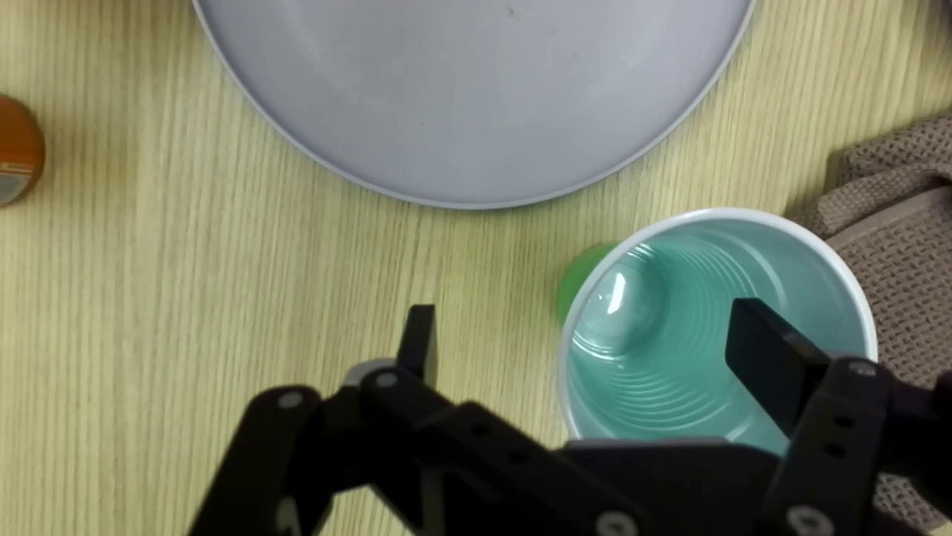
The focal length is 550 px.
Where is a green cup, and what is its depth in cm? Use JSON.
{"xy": [649, 289], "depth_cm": 27.4}
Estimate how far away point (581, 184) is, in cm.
26.0
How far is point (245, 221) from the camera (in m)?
0.269
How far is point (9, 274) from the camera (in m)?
0.270
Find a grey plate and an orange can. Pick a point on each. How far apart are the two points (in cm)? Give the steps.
Grey plate: at (474, 105), depth ~ 26.3 cm
Orange can: at (21, 136), depth ~ 24.8 cm
Gap across the image ~ 20.6 cm
Depth gap = 26.3 - 24.8 = 1.5 cm
Straight-line distance = sqrt(gap across the image**2 + depth gap**2) = sqrt(20.6**2 + 1.5**2) = 20.7 cm
